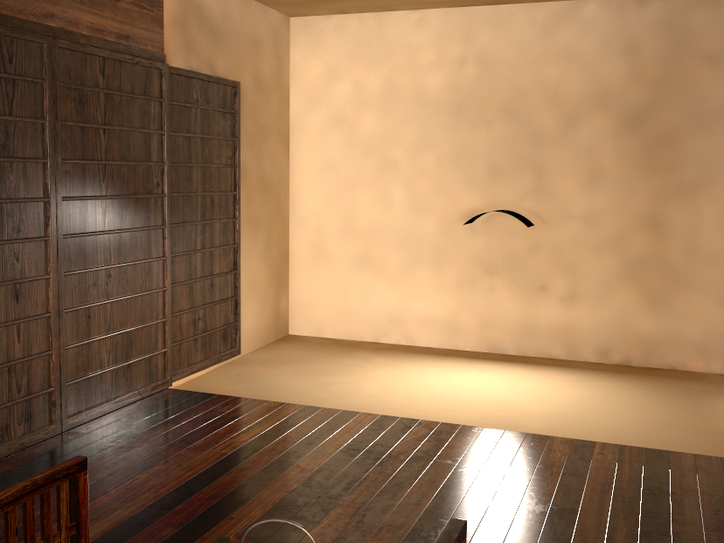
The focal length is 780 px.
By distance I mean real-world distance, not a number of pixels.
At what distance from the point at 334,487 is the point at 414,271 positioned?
9.78 feet

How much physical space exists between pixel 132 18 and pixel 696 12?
12.2ft

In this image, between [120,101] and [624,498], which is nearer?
[624,498]

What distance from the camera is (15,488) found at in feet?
6.96

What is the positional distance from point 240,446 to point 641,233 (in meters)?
3.28

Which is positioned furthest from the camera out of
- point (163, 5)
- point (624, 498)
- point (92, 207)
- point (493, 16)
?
point (493, 16)

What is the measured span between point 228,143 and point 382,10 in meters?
1.64

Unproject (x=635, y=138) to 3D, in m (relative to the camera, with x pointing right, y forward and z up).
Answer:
(1.95, 5.45, 0.95)

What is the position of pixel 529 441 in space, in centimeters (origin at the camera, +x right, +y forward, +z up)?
(86, 398, -87)

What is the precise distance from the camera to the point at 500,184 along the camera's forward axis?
584 centimetres

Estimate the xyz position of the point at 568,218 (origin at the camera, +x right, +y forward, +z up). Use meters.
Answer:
(1.53, 5.69, 0.39)

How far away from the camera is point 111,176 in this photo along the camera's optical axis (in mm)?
4314

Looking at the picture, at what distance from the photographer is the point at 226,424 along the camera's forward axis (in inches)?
166

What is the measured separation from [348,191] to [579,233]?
1.86 metres

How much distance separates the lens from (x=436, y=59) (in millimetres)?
5906

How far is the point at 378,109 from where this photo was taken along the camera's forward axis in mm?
6127

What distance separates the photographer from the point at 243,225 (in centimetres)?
581

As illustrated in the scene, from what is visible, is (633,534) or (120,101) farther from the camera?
(120,101)

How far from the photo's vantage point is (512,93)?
573 centimetres

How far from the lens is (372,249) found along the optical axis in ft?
20.6

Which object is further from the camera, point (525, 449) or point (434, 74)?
point (434, 74)

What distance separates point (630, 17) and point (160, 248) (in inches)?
141

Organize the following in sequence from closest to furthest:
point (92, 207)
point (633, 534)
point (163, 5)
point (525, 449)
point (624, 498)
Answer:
point (633, 534), point (624, 498), point (525, 449), point (92, 207), point (163, 5)
